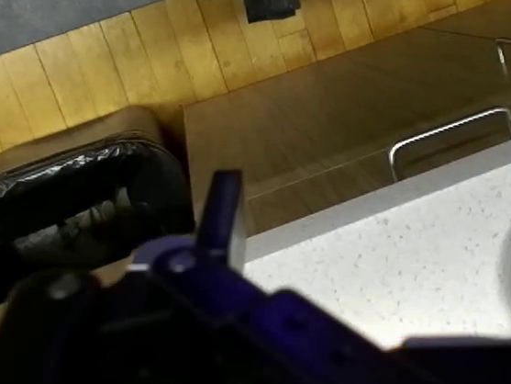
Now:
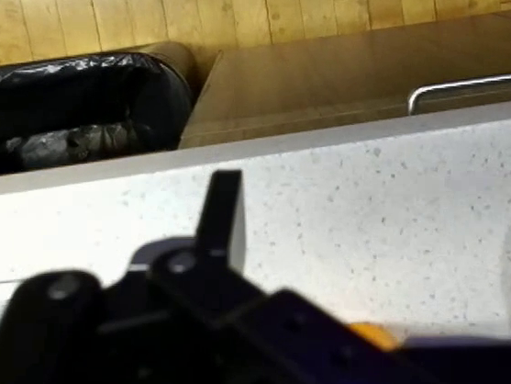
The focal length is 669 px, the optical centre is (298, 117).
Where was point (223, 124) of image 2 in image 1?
hidden
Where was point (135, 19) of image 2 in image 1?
[94, 91]
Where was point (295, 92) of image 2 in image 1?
[277, 149]
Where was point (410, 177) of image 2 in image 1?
[414, 235]
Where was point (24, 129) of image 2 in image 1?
[27, 229]
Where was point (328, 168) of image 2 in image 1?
[350, 241]
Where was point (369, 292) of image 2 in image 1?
[398, 331]
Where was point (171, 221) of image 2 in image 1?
hidden
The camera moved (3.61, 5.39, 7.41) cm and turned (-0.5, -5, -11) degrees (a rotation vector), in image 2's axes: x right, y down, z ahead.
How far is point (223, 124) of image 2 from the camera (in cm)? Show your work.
Match in image 1: hidden, so can't triangulate
Estimated depth ≈ 54.4 cm
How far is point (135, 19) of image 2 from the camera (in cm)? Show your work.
Match in image 1: (94, 91)
Lens distortion: small
Corrected for the turn = (94, 91) rotated by (0.5, 5, 11) degrees = (165, 54)
Disparity in y = 54 − 19 = 35 px
Pixels from centre = 54 − 117 = -63 px
Depth = (focal length × move down − pixels from centre × move ahead) / disparity = (669 × 5.39 − (-63) × 7.41) / 35 = (3605.91 − (-466.83)) / 35 = 4072.74 / 35 = 116.4 cm
